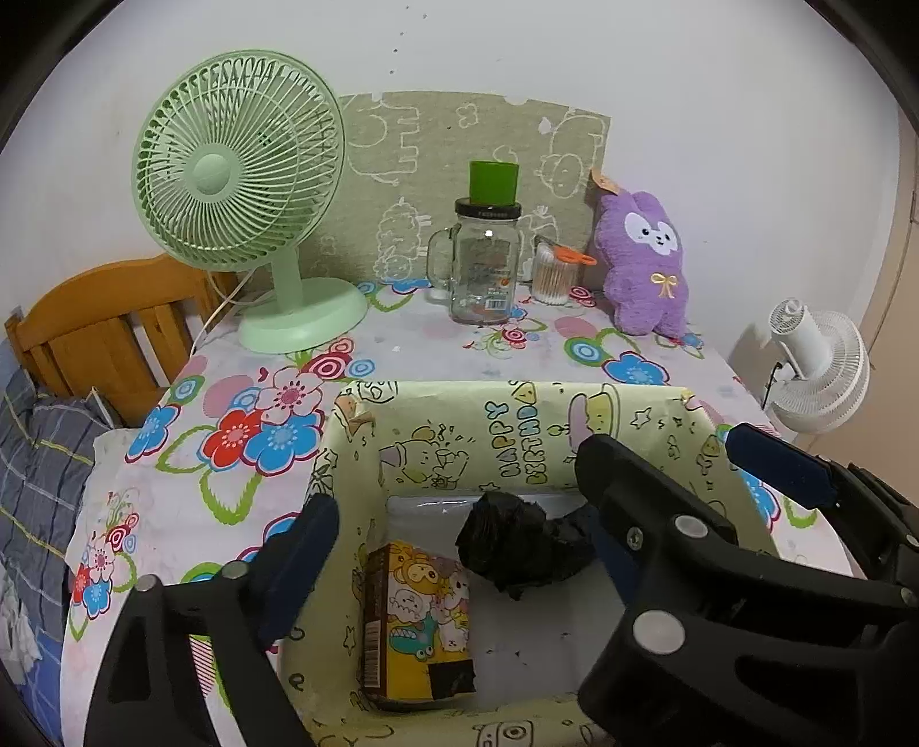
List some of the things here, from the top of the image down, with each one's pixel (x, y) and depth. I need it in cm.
- glass mason jar: [475, 260]; 35.6 cm
- cotton swab container: [557, 268]; 42.6 cm
- purple plush toy: [645, 284]; 38.7 cm
- black plastic bag: [507, 540]; 16.2 cm
- yellow cartoon box: [416, 627]; 12.6 cm

